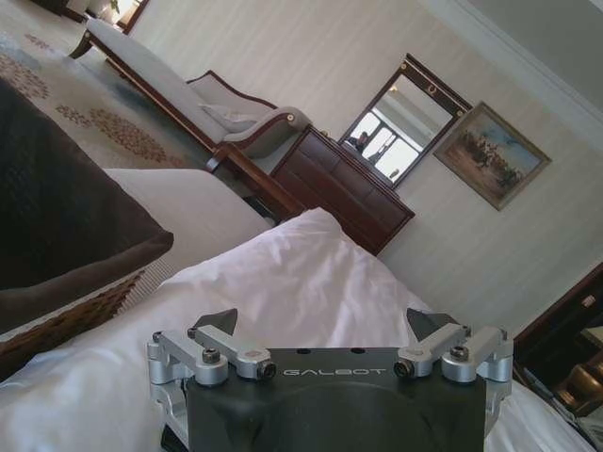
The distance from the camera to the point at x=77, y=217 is 0.52 m.
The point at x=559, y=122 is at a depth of 3.13 m.
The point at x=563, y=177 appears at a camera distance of 3.18 m.
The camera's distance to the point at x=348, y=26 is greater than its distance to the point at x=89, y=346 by 2.97 m.
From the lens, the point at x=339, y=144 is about 3.41 m away.
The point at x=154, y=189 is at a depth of 1.12 m.
